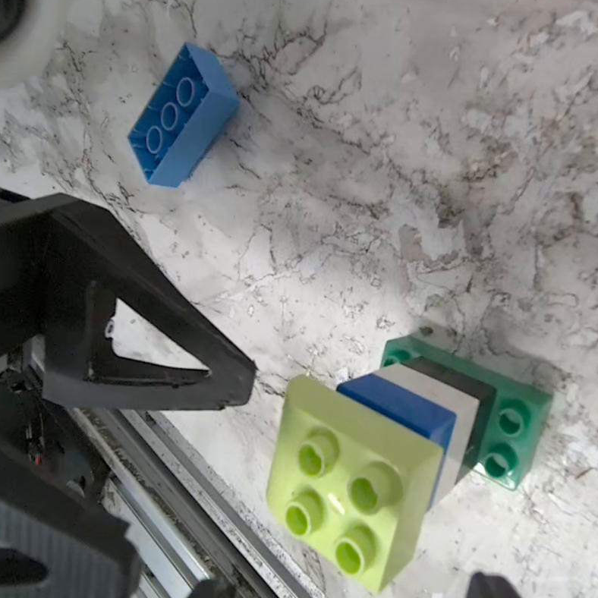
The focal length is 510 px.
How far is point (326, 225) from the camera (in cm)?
24.2
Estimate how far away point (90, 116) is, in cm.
34.2
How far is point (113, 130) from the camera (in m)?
0.330
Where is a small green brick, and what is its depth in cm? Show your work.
Location: (356, 468)
Opposite edges: (310, 545), (380, 415)
Span in the image = √((380 - 310)² + (545 - 415)²) = 148 px
Physical span ≈ 3.7 cm
Distance from the camera = focal length · physical span / span in the image = 510 · 3.7 / 148 = 12.8 cm
